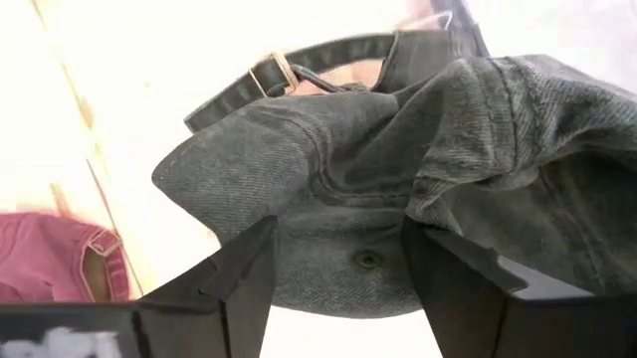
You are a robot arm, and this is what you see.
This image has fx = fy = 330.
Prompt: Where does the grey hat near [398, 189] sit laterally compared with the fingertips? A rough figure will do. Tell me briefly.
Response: For the grey hat near [398, 189]: 2 centimetres to the right.

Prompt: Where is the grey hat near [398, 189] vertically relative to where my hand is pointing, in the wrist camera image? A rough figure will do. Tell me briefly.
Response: 1 centimetre up in the wrist view.

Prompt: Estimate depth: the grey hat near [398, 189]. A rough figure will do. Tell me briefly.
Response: It's about 12 centimetres away.

